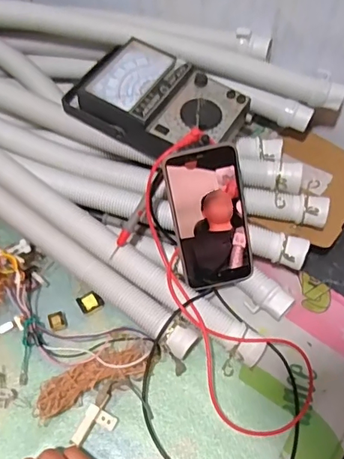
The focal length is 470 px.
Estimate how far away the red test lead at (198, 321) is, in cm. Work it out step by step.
Edges: (159, 155), (285, 433)
Physical span: about 32.0 cm
Span in the image = sqrt((285 - 159)^2 + (433 - 155)^2) = 305 px
Depth = focal length * physical span / span in the image = 470 * 32.0 / 305 = 49.3 cm
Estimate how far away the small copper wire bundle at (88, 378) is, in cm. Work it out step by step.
Edges: (36, 402), (143, 352)
Physical span: about 11.8 cm
Span in the image = sqrt((143 - 36)^2 + (402 - 352)^2) = 118 px
Depth = focal length * physical span / span in the image = 470 * 11.8 / 118 = 47.0 cm
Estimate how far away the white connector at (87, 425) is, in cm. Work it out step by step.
Edges: (96, 405), (72, 444)
Physical span: about 4.4 cm
Span in the image = sqrt((96 - 72)^2 + (444 - 405)^2) = 46 px
Depth = focal length * physical span / span in the image = 470 * 4.4 / 46 = 45.0 cm
